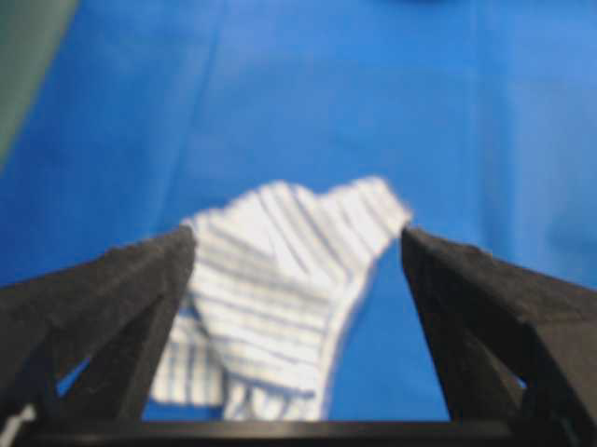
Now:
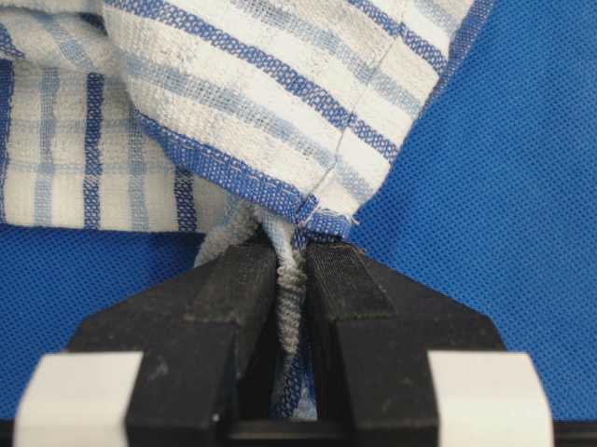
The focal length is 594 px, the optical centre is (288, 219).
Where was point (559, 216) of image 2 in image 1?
out of view
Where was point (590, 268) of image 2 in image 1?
out of view
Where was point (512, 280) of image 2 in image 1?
out of view
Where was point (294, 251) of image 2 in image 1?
out of view
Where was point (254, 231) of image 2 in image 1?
out of view
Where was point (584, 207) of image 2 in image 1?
out of view
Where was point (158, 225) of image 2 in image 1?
out of view
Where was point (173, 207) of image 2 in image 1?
out of view
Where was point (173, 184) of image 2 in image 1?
out of view
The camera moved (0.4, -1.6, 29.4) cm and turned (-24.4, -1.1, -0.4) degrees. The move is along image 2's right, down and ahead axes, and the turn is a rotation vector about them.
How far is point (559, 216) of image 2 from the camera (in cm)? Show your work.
Match in image 1: out of view, so can't triangulate
Estimated depth ≈ 14.8 cm
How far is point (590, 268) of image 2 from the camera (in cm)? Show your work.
Match in image 1: out of view, so can't triangulate
Estimated depth ≈ 14.6 cm
